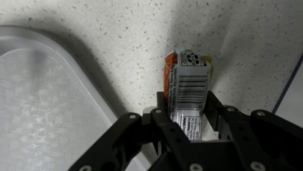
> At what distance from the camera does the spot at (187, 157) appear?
74 mm
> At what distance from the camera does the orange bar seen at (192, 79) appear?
140 mm
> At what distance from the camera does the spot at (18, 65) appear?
165 mm
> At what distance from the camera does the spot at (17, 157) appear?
196 mm
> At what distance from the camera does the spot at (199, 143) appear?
93 mm
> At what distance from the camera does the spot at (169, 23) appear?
170 mm
